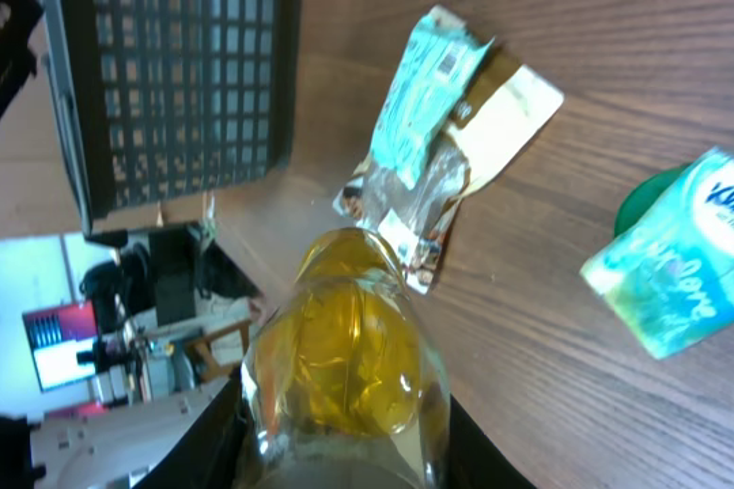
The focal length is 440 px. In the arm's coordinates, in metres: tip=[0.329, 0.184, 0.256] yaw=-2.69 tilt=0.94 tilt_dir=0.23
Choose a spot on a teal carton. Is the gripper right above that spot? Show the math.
Teal carton: at (689, 270)
Where the gripper would land: (645, 272)
Gap right in the image ≈ 0.014 m
Gap up in the image ≈ 0.004 m
Image right, in the arm's axes = (cos(yaw), sin(yaw)) = (cos(-2.69), sin(-2.69)) = (-0.900, -0.436)
Image up, in the arm's axes = (-sin(yaw), cos(yaw)) = (0.436, -0.900)
Move = gap right * image right + gap up * image up = 0.014 * (-0.900, -0.436) + 0.004 * (0.436, -0.900) = (-0.011, -0.010) m
Target = tip + move = (0.329, 0.184) + (-0.011, -0.010) = (0.318, 0.174) m
Length of the move = sqrt((-0.011)^2 + (-0.010)^2) = 0.015 m
Lined up (within 0.02 m)? 0.015 < 0.02, so yes
